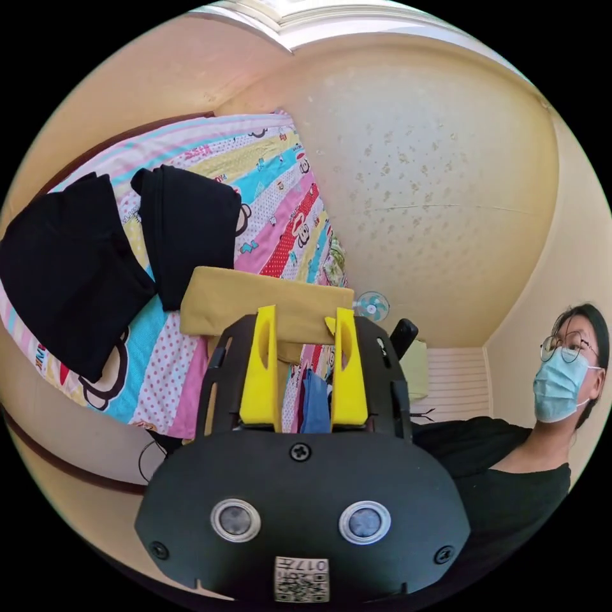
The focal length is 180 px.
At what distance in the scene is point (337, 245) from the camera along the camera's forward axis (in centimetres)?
137.6

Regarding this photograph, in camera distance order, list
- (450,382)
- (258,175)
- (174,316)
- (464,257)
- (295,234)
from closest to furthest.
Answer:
(174,316), (258,175), (295,234), (464,257), (450,382)

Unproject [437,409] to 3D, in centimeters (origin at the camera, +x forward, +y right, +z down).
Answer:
(200.7, 189.6, 144.4)

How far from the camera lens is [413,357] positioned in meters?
2.28

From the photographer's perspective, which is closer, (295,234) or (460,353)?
(295,234)

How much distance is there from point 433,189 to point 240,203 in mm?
1282

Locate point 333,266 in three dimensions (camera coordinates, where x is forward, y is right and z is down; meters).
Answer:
(1.327, 0.189, -0.335)

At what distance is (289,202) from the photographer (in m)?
0.80

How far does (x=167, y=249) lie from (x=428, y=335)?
9.578 feet

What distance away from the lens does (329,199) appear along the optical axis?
1.18 meters

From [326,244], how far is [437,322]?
73.42 inches

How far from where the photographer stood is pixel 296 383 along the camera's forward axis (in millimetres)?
864

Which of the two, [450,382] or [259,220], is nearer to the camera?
[259,220]

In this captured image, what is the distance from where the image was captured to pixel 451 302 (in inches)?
66.31

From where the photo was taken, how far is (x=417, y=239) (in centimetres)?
126.0

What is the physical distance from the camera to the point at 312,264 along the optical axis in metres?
1.05

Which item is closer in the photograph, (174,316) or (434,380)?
(174,316)

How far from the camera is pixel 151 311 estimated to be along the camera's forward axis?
28.9 cm

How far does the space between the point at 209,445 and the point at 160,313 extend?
0.39 meters

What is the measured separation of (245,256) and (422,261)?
60.48 inches

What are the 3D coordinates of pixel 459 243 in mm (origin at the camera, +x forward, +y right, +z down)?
(1141, 1294, -574)

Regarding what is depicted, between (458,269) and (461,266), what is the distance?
0.04m

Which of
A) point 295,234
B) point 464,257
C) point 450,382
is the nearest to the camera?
point 295,234
